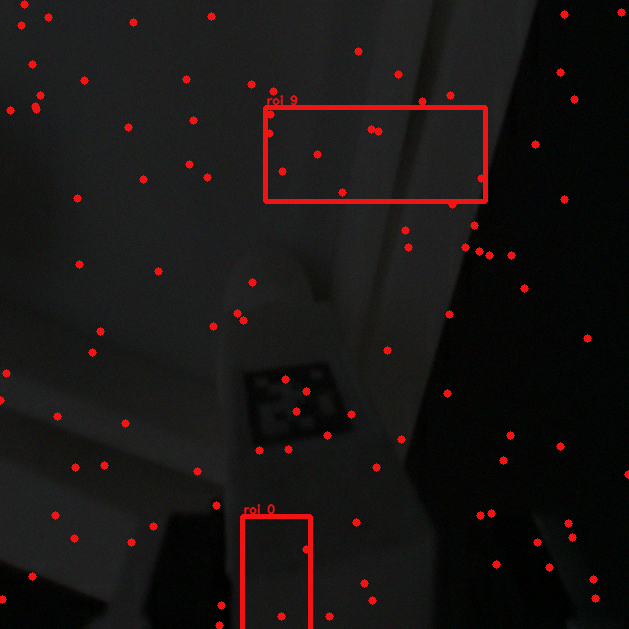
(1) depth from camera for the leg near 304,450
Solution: 0.091m
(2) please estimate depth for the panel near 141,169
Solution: 0.146m
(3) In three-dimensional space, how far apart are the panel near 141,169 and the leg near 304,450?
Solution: 0.088m
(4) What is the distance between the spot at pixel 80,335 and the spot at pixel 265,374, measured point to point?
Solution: 0.082m
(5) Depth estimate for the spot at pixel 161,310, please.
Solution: 0.155m
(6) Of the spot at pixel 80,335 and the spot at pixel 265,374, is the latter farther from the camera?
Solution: no
